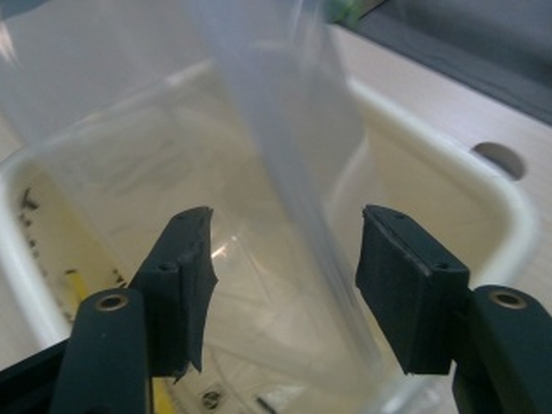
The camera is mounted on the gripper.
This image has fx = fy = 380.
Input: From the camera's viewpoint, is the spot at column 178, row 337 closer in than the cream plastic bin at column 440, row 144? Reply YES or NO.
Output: YES
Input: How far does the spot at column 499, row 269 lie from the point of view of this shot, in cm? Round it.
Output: 13
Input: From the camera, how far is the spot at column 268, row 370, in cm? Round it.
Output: 24
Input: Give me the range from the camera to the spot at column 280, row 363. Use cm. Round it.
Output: 24
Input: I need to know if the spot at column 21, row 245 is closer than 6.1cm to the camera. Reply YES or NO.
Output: NO
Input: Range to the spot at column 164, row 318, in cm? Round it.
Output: 7
